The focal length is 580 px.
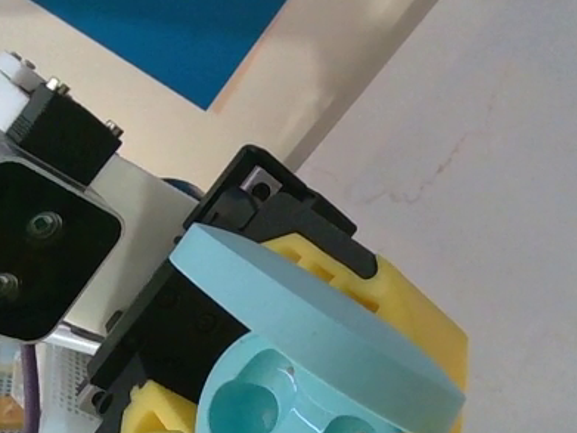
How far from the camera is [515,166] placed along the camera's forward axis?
506 millimetres

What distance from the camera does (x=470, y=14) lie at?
641 millimetres

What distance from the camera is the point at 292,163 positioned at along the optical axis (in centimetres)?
80.2

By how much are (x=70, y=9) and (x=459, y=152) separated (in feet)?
1.437

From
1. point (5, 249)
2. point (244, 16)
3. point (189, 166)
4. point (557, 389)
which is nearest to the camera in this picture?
point (5, 249)

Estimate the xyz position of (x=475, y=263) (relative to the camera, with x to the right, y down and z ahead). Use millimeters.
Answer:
(159, 40, 492)

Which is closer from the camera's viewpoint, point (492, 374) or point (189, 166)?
point (492, 374)

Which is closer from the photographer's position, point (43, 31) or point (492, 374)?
point (492, 374)

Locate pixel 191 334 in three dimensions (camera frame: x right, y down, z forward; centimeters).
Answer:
(-2.9, 3.6, 17.2)

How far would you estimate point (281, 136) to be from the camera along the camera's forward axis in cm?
79.6

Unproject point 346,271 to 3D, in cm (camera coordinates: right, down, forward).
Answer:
(1.4, 1.3, 14.0)

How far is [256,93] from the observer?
75.1cm

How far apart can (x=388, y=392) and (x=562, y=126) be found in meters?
0.467

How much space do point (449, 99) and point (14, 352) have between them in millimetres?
857

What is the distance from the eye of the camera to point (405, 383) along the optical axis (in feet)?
0.275

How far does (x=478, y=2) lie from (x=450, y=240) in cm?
28.3

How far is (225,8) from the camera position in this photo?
682 mm

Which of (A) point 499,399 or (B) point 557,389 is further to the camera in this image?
(A) point 499,399

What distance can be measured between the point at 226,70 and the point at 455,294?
40.1 cm

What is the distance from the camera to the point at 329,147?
2.409 ft

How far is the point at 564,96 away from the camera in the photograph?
19.68 inches

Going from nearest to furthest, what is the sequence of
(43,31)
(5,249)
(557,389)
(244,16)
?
(5,249) → (557,389) → (43,31) → (244,16)

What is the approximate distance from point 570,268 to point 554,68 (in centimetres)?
19.5
